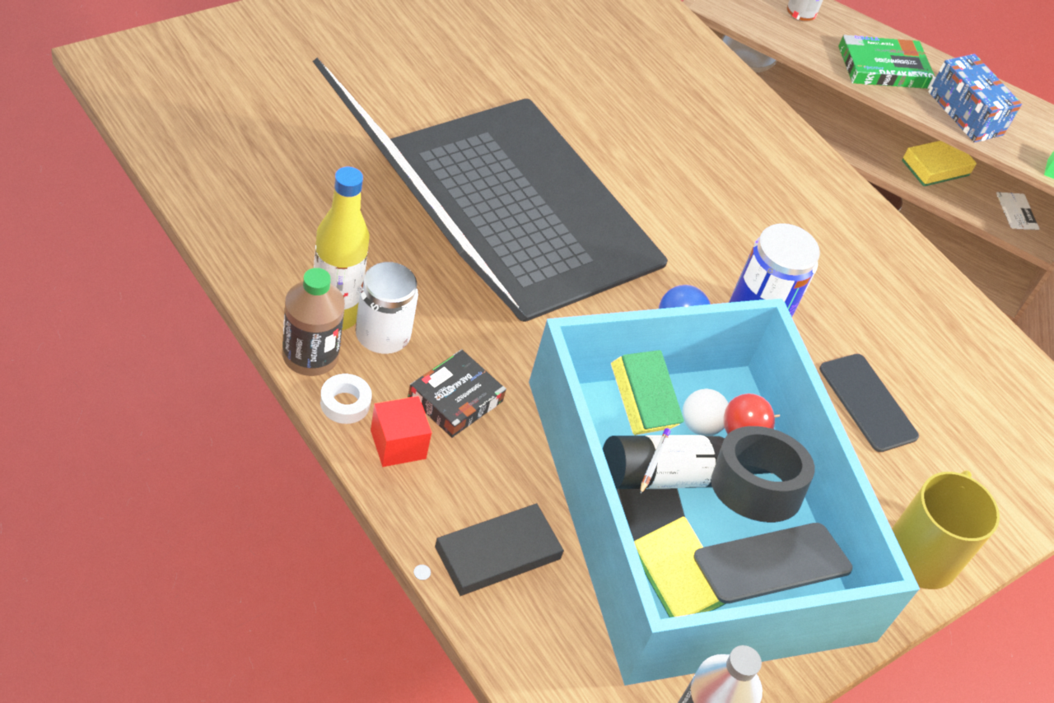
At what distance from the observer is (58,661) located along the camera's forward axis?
85.18 inches

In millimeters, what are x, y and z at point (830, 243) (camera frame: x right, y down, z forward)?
(423, -151, 1907)

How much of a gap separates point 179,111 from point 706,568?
3.101 ft

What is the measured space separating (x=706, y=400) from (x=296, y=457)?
1.079m

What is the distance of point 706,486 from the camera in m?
1.571

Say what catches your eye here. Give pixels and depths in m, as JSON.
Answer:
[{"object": "phone", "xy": [869, 402], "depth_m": 1.723}]

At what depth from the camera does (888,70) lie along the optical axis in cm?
227.8

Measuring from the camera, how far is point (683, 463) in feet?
5.038

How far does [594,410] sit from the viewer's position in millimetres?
1645

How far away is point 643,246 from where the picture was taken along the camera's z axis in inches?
71.69

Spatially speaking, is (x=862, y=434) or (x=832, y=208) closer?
(x=862, y=434)

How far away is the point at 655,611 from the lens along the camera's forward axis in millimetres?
1352

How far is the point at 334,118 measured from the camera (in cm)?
188.8

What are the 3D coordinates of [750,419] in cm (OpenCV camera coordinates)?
(25.5, 7.7, 156.0)

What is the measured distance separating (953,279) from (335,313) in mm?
887

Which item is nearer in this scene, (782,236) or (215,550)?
(782,236)

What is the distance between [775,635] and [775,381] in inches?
14.03

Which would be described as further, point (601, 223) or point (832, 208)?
point (832, 208)
